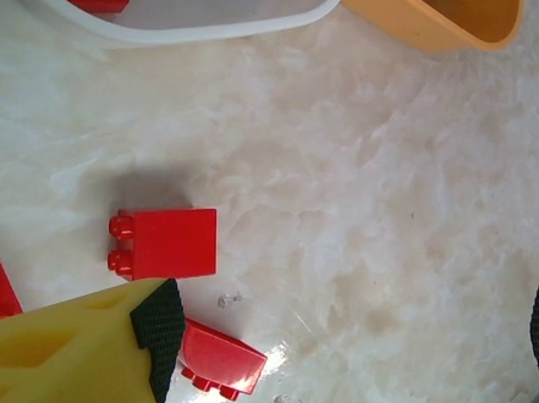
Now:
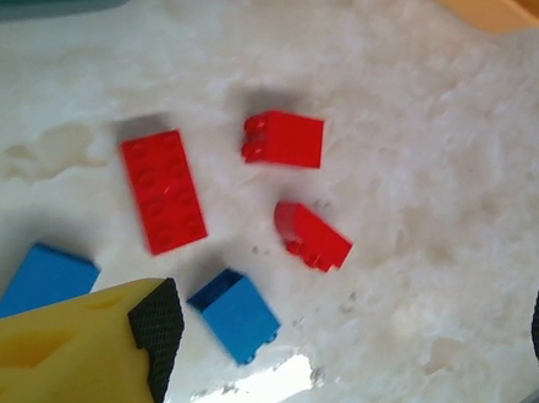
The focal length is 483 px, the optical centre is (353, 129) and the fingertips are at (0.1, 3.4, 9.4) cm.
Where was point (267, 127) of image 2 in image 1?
[133, 234]
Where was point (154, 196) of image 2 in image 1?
out of view
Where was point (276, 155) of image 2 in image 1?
[150, 268]
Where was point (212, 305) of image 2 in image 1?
out of view
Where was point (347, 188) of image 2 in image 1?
[261, 271]
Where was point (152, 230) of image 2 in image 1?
out of view
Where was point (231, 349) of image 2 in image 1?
out of view
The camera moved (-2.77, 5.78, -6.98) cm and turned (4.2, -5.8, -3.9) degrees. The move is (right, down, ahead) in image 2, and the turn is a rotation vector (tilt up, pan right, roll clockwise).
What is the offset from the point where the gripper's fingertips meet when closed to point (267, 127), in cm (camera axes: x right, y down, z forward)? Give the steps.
Match in image 1: (133, 234)
Lens distortion: small
Corrected for the turn = (133, 234) rotated by (-4.2, 5.8, 3.9) degrees = (179, 253)
Shift in y = 253 - 127 = 126 px
Pixels from centre = 253 - 129 = 124 px
Depth = (focal length * move down - pixels from centre * move ahead) / shift = (483 * 5.78 - 124 * (-6.98)) / 126 = (2791.74 - (-865.52)) / 126 = 3657.26 / 126 = 29.0 cm
Right of the camera = (x - centre x) * depth / focal length = (267 - 353) * 29.0 / 483 = -5.2 cm
Down from the camera = (y - centre y) * depth / focal length = (127 - 129) * 29.0 / 483 = -0.1 cm
From the fingertips = (right, down, depth) - fingertips = (-5.2, -0.1, 29.0) - (0.1, 3.4, 9.4) = (-5.3, -3.5, 19.6) cm
Between the fingers? no
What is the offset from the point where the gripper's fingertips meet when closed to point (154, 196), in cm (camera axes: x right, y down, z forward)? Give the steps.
Match in image 1: out of view, so can't triangulate
Depth by eye: about 25.7 cm
Right of the camera = (x - centre x) * depth / focal length = (154 - 353) * 25.7 / 483 = -10.6 cm
Down from the camera = (y - centre y) * depth / focal length = (196 - 129) * 25.7 / 483 = 3.6 cm
From the fingertips = (right, down, depth) - fingertips = (-10.6, 3.6, 25.7) - (0.1, 3.4, 9.4) = (-10.7, 0.2, 16.3) cm
Between the fingers? no
